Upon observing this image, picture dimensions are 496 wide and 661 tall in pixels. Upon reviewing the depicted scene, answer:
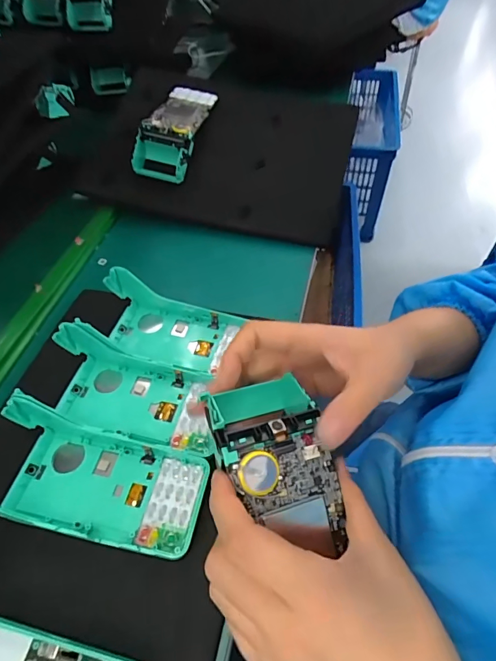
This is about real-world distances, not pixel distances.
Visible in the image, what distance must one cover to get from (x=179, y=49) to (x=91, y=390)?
2.601ft

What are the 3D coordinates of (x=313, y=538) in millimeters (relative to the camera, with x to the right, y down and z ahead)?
(41, 130, 247)

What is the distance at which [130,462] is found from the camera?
1.080 ft

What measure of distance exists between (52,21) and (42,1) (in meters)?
0.026

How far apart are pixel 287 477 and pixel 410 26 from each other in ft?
6.794

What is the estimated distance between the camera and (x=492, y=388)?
0.237 m

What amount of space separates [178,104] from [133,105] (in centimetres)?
13.9

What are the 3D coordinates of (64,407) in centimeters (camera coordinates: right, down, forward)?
(-16.8, 7.0, 36.0)

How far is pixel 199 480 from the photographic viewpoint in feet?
1.040

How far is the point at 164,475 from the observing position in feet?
1.048

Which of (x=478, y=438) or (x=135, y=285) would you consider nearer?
(x=478, y=438)

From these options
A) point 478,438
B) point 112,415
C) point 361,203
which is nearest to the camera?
point 478,438

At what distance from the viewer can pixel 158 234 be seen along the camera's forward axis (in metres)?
0.526

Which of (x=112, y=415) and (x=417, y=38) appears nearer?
(x=112, y=415)

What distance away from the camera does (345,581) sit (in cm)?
18.4

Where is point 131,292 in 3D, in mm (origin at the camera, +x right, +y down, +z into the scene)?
(-123, -40, 418)

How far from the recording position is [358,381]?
259mm

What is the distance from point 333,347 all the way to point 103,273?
0.347 meters

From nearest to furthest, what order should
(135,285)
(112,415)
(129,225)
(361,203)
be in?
(112,415), (135,285), (129,225), (361,203)

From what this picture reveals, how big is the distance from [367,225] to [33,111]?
1.346 meters

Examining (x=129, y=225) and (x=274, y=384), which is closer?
(x=274, y=384)

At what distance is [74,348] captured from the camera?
37.8 cm

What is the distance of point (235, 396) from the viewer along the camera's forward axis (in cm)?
28.4
